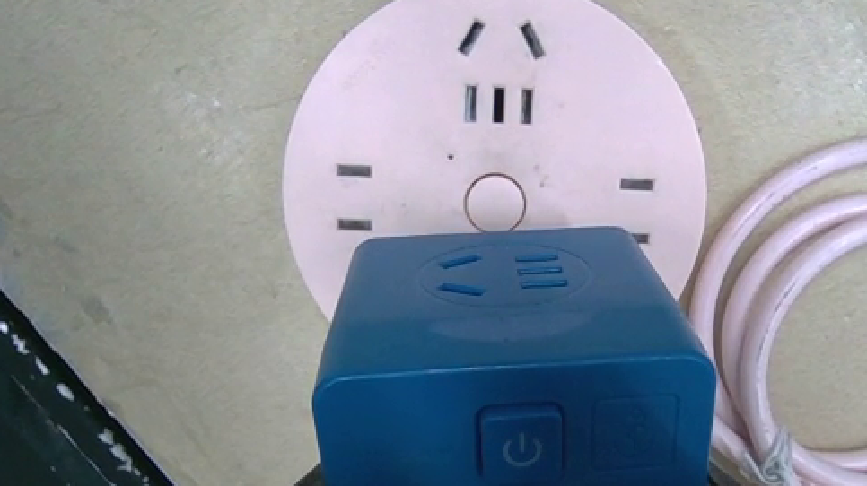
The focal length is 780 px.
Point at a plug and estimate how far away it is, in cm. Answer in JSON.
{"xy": [514, 395], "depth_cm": 11.0}
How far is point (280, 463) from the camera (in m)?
0.23
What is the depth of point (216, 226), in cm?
21.3
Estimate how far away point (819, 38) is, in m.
0.20
